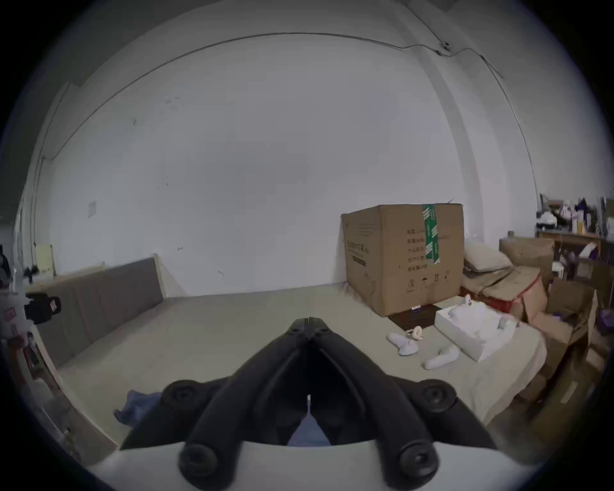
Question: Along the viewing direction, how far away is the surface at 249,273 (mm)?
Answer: About 1280 mm from the camera.

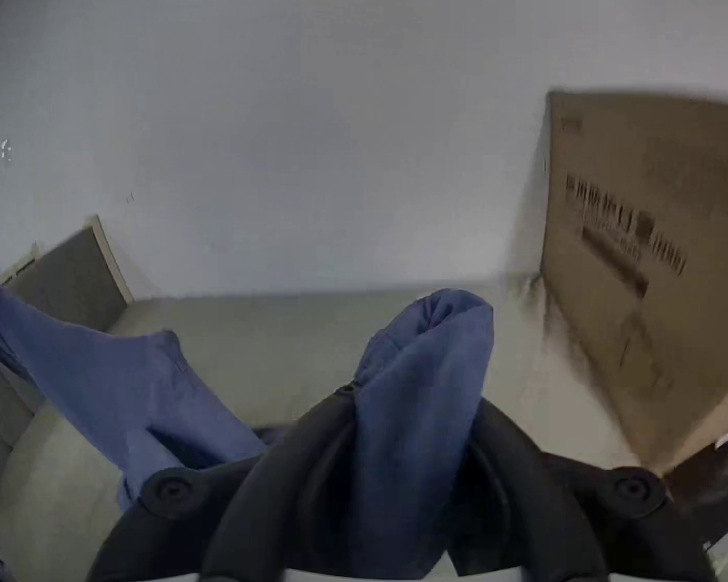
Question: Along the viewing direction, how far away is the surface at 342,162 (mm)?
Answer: About 645 mm from the camera.

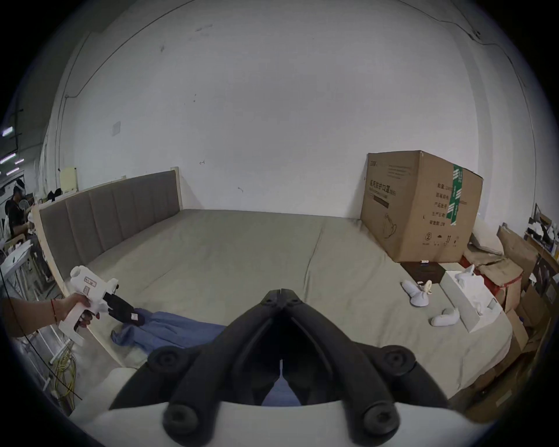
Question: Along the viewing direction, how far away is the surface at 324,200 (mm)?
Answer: About 1184 mm from the camera.

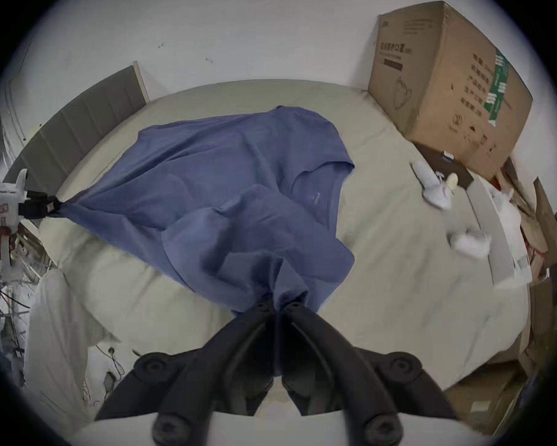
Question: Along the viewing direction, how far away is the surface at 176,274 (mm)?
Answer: About 178 mm from the camera.

